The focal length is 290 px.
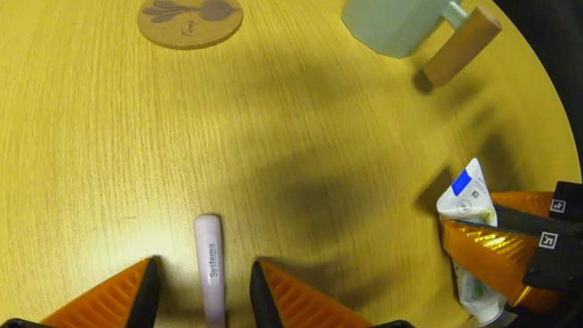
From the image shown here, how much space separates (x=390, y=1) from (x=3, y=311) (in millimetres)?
354

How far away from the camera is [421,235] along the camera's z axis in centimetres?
18.0

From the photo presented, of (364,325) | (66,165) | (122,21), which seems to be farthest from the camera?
(122,21)

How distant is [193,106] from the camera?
159mm

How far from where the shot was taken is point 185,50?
17.0 cm

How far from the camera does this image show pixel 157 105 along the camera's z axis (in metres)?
0.151

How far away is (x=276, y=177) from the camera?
0.162 m

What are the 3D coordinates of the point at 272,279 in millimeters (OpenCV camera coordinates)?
(-6, 62, 125)

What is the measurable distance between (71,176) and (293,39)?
190mm

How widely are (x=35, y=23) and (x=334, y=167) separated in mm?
281

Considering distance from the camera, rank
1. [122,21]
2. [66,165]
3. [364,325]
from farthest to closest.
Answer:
[122,21]
[66,165]
[364,325]

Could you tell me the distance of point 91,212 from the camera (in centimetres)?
12.2

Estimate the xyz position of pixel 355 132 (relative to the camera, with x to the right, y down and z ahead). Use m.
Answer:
(0.044, -0.023, 0.190)

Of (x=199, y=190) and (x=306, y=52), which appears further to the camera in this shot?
(x=306, y=52)

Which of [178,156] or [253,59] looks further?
[253,59]

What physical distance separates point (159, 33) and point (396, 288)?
0.842ft

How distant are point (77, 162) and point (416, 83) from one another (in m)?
0.263

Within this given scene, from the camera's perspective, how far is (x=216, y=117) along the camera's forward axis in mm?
161

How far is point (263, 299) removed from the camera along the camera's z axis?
11.0cm

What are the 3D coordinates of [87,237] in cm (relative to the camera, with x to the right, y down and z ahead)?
(-10.5, 4.7, 11.8)

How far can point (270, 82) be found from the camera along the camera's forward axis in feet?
0.604

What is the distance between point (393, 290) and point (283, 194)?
0.107 meters

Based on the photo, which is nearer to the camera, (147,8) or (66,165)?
(66,165)
